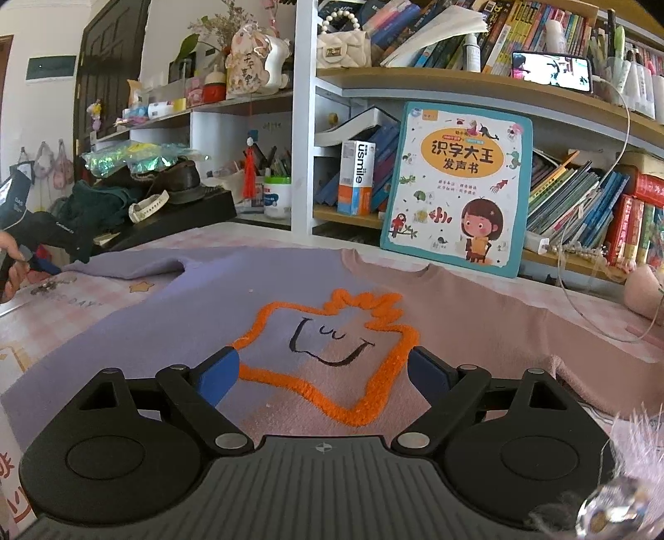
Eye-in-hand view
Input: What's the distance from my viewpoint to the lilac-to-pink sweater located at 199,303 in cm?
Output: approximately 30.0 centimetres
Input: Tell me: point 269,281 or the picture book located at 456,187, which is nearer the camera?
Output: point 269,281
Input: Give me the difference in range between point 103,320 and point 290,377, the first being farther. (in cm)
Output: approximately 4.2 centimetres
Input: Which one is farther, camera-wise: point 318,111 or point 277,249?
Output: point 318,111
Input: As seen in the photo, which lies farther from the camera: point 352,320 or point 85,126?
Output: point 85,126
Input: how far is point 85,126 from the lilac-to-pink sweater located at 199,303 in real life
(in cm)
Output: approximately 231.2 centimetres
